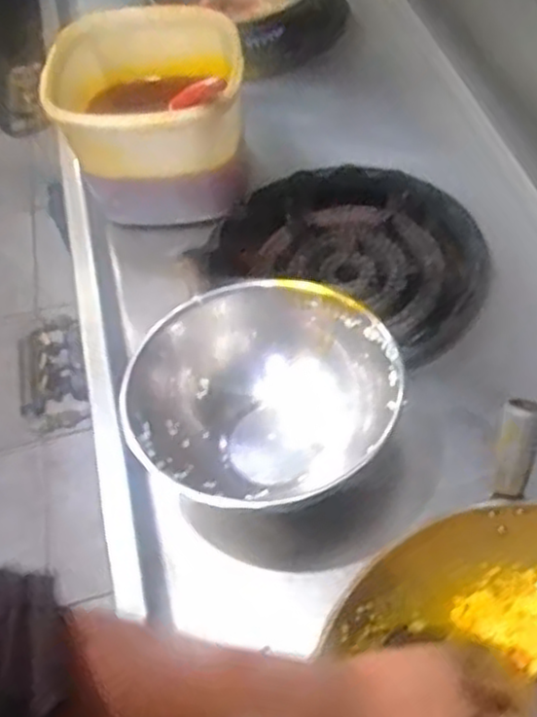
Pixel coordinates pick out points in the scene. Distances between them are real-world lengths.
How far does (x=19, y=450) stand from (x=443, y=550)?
135.7 centimetres

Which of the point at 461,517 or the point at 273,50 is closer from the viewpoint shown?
the point at 461,517

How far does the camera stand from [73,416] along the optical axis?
886 millimetres

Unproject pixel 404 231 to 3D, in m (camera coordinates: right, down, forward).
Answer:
(0.174, -0.161, 0.941)

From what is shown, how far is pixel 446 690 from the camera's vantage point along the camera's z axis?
0.400m

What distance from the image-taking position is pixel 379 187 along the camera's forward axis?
3.208 feet

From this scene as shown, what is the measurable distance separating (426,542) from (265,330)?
0.972 feet

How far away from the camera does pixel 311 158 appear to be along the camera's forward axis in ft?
3.545

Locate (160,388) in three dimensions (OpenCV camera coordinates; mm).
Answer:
(-105, 31, 756)

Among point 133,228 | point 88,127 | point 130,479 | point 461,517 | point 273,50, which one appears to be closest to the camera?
point 461,517

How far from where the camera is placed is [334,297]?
0.719 meters

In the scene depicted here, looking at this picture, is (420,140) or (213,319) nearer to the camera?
(213,319)

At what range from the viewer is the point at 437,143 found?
1027 millimetres

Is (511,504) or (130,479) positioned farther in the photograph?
(130,479)

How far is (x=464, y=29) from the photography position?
1073 mm

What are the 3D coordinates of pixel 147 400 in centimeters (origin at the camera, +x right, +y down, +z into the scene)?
(-11.6, 4.2, 74.8)

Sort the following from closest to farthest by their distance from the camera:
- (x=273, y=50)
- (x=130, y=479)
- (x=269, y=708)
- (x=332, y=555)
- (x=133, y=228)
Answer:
(x=269, y=708)
(x=332, y=555)
(x=130, y=479)
(x=133, y=228)
(x=273, y=50)

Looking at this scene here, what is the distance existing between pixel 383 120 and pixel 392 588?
0.716 meters

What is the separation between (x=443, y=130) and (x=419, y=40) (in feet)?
0.418

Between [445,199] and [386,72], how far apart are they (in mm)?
242

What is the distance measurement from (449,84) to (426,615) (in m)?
0.740

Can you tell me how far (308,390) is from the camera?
2.509 ft

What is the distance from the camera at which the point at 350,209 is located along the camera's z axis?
3.201 feet
